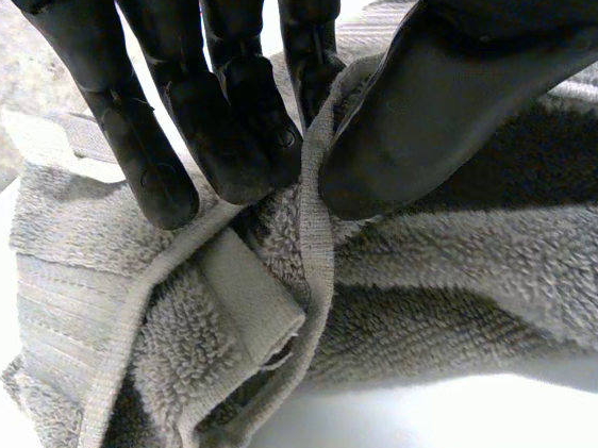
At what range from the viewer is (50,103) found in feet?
2.021

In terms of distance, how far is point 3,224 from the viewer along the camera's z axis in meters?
0.491

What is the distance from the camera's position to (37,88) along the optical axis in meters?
0.601

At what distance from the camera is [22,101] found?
0.585 m

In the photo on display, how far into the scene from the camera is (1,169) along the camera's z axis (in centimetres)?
56.6
